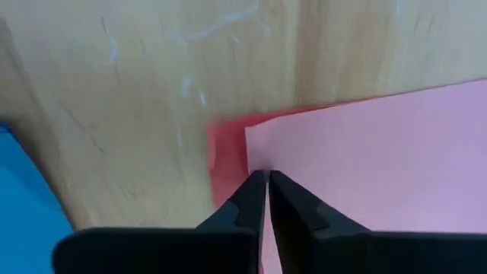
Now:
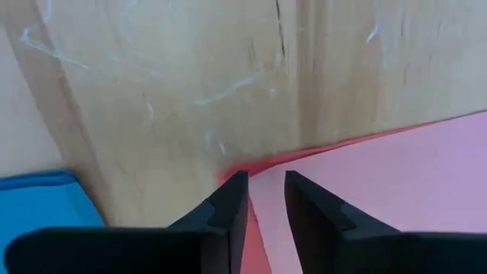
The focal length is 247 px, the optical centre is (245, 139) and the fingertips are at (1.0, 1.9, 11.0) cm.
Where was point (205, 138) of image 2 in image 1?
[182, 86]
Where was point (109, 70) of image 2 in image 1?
out of view
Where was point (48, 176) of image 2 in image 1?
out of view
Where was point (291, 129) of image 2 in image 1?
[286, 79]
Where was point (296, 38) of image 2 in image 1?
out of view
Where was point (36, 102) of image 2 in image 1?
out of view
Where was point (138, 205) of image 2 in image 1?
[95, 166]
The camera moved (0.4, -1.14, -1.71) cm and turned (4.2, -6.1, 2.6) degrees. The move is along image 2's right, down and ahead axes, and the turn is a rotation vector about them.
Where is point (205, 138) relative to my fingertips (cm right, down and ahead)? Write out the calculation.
In image 1: (182, 86)
Lens distortion: small
Without the rotation = (182, 86) rotated by (-4.2, 6.1, -2.6) degrees = (208, 108)
Parallax in y = 108 - 138 = -30 px
Pixels from centre = 108 - 139 = -31 px
Depth = (focal length * move down - pixels from centre * move ahead) / parallax = (247 * (-1.14) - (-31) * (-1.71)) / (-30) = (-281.58 - 53.01) / (-30) = -334.59 / (-30) = 11.2 cm
Right of the camera = (x - centre x) * depth / focal length = (205 - 245) * 11.2 / 247 = -1.8 cm
Down from the camera = (y - centre y) * depth / focal length = (138 - 139) * 11.2 / 247 = 0.0 cm
Offset = (right, down, depth) - fingertips = (-1.8, 0.0, 11.2) - (1.0, 1.9, 11.0) = (-2.8, -1.9, 0.2) cm
Between the fingers? maybe
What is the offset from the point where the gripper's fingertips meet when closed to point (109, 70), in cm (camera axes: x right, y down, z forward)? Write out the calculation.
In image 1: out of view, so can't triangulate
Depth: about 9.8 cm
Right of the camera = (x - centre x) * depth / focal length = (109 - 245) * 9.8 / 247 = -5.4 cm
Down from the camera = (y - centre y) * depth / focal length = (70 - 139) * 9.8 / 247 = -2.7 cm
Offset = (right, down, depth) - fingertips = (-5.4, -2.7, 9.8) - (1.0, 1.9, 11.0) = (-6.4, -4.6, -1.2) cm
Between the fingers? no
